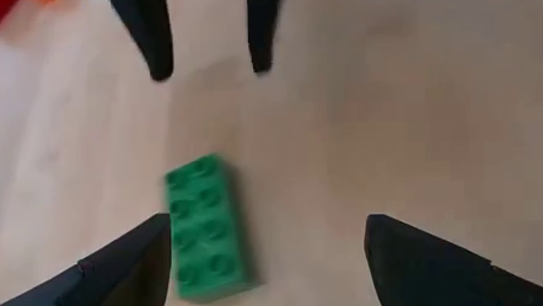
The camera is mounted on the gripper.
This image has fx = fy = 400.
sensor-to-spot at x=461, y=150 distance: 17cm
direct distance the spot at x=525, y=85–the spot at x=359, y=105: 6cm
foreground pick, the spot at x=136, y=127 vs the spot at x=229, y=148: The spot at x=229, y=148
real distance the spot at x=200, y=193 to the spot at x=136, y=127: 9cm
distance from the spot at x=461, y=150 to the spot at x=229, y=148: 11cm
